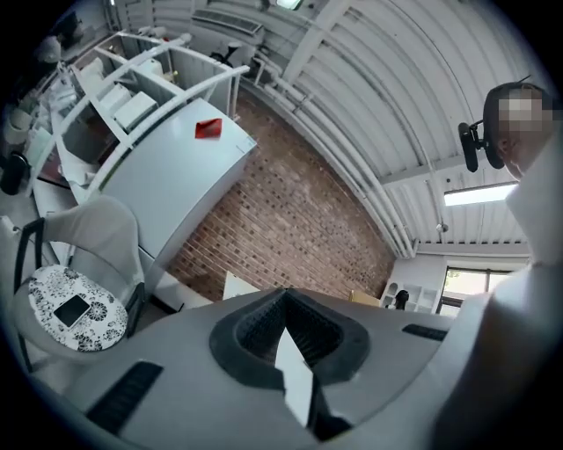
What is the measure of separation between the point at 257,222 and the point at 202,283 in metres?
0.82

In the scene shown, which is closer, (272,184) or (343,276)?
(272,184)

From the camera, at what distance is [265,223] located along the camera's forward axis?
1.40m

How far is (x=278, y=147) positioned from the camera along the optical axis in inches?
59.51

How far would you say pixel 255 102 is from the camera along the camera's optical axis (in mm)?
1425

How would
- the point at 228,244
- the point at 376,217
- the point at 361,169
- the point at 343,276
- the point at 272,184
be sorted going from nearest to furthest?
the point at 228,244 < the point at 272,184 < the point at 361,169 < the point at 343,276 < the point at 376,217

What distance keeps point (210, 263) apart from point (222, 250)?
6.48 inches

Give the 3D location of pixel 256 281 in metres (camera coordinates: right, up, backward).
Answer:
(-0.289, -0.621, -1.322)

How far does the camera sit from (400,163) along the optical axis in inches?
57.33

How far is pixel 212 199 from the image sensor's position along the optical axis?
0.90m

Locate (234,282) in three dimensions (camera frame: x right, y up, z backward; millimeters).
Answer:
(-378, -457, -935)

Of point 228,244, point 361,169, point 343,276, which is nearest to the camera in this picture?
point 228,244

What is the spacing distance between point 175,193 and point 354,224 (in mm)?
2191

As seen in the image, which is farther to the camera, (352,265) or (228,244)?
(352,265)

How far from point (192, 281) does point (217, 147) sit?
119.4 centimetres

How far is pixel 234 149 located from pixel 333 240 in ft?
5.23

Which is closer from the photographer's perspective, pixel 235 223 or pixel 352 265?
pixel 235 223

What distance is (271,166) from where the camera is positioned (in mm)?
1460

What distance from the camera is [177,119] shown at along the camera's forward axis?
1.788ft

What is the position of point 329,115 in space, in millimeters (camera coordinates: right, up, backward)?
(645, 1524, -1528)

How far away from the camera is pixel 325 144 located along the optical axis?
5.110ft

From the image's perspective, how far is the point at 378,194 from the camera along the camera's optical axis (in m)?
1.75

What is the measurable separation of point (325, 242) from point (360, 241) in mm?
758
